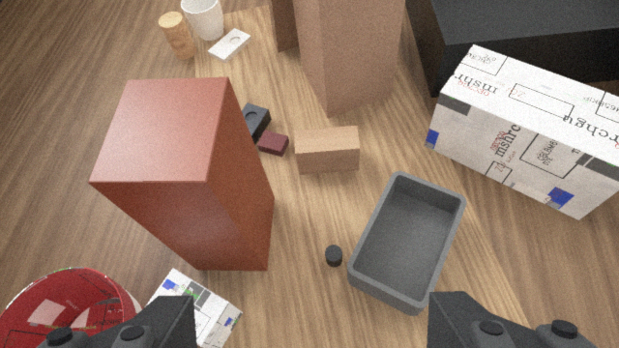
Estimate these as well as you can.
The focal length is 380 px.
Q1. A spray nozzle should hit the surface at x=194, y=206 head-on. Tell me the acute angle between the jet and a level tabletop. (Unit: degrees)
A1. 0

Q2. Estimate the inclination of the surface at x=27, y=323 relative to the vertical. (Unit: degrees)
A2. 8

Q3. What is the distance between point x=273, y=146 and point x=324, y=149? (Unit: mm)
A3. 80

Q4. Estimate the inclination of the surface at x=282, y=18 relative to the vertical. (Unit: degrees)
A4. 15

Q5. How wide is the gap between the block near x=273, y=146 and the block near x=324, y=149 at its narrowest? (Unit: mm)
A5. 18

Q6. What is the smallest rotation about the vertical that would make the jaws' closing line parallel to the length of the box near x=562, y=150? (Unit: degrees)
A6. 36

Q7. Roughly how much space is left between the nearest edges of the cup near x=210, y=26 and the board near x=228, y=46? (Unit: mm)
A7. 12

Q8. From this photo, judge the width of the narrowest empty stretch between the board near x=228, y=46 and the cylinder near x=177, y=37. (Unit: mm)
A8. 24

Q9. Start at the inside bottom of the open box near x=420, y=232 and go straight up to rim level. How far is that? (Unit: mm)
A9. 37

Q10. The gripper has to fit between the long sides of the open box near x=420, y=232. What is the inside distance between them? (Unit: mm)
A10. 69

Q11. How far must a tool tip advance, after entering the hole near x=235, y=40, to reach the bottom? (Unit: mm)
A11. 3

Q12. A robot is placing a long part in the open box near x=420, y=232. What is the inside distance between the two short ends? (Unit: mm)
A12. 113

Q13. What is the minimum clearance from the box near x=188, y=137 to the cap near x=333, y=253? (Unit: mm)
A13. 62

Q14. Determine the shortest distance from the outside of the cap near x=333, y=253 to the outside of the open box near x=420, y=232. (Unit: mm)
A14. 11

